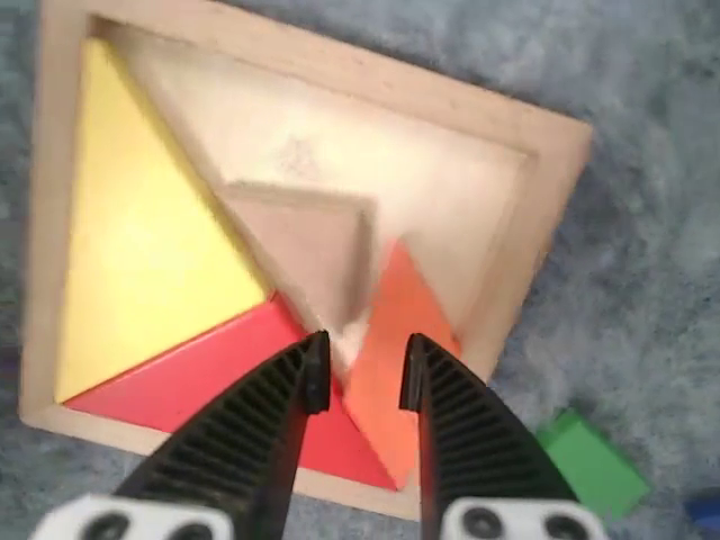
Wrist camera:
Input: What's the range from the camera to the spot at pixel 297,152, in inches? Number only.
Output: 5.0
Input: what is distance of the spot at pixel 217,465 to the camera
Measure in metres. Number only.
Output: 0.084
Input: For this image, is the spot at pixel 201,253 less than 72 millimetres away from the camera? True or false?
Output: false
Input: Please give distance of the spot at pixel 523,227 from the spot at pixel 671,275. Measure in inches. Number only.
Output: 1.8
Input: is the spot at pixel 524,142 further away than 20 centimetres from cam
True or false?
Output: false
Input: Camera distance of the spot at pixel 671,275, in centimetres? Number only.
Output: 13.5
